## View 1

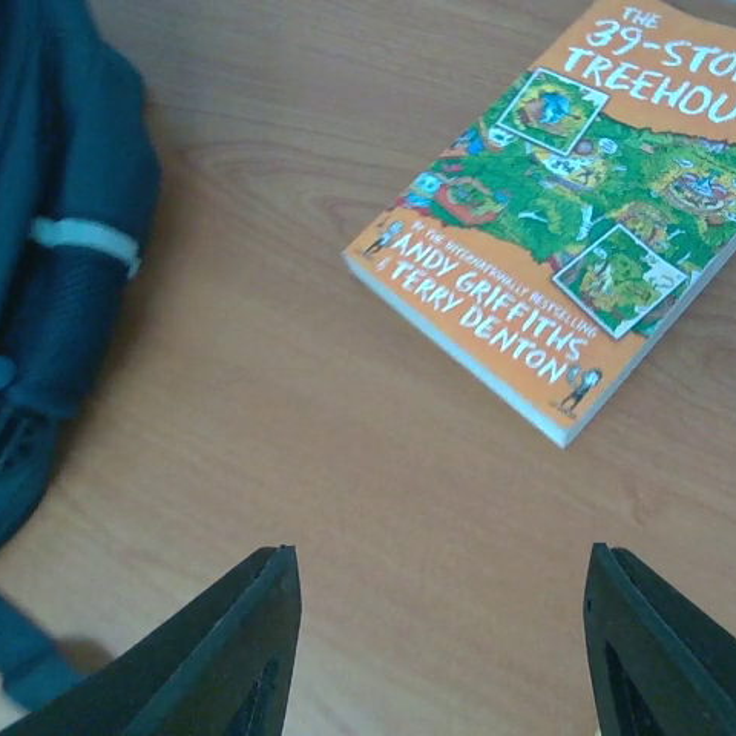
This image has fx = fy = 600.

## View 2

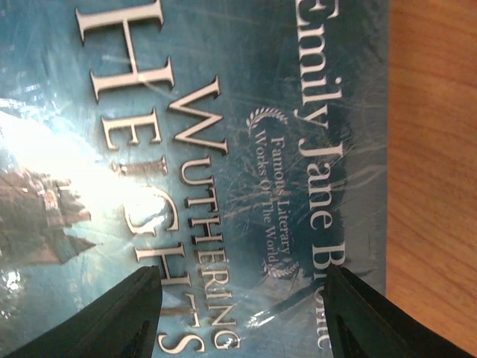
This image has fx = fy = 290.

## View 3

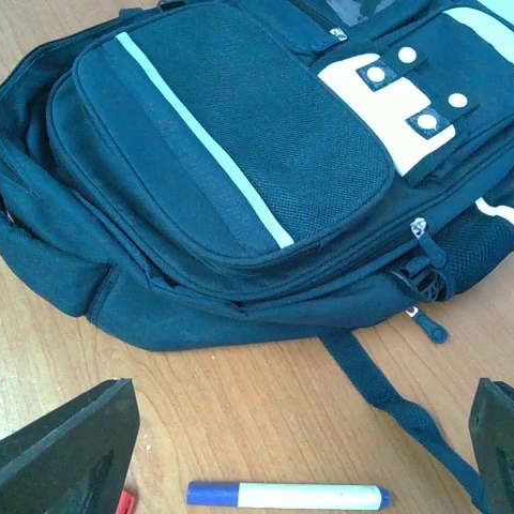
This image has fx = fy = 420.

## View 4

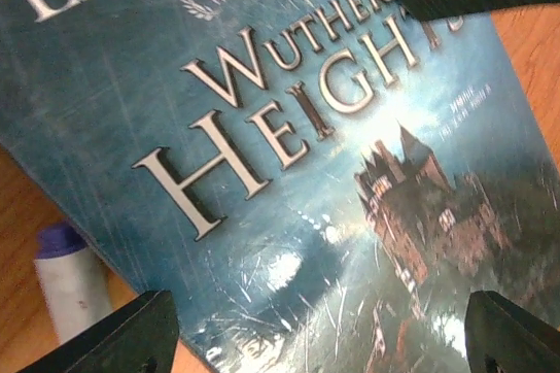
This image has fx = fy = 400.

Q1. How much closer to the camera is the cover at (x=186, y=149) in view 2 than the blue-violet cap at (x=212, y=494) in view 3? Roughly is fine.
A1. 6 inches

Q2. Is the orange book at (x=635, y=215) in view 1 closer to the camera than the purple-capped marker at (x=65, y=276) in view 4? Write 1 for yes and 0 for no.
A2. 0

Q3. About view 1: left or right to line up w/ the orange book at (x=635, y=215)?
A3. Right

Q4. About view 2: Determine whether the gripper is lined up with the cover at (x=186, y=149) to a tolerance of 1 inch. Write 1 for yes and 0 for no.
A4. 0

